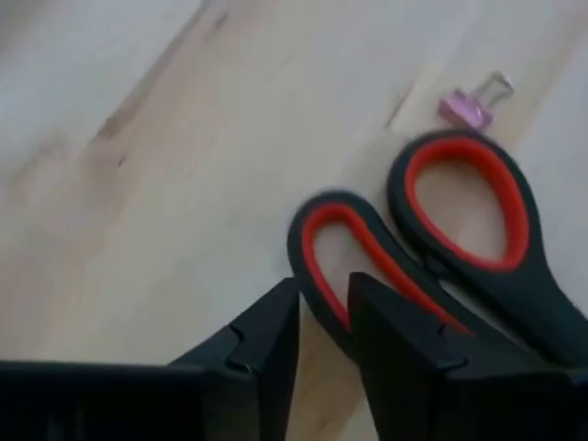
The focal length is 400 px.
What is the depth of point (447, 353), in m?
0.063
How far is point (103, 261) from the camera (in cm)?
13.5
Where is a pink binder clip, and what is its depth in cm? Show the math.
Location: (466, 108)
Edges: (446, 119), (513, 89)
Size in pixels = √((513 - 446)² + (119 - 89)²) = 73 px
Actual size ≈ 2.4 cm
Distance = focal length × actual size / size in pixels = 400 × 2.4 / 73 = 13.2 cm
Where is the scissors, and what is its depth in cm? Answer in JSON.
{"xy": [511, 283], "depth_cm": 10.9}
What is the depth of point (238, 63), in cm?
14.9
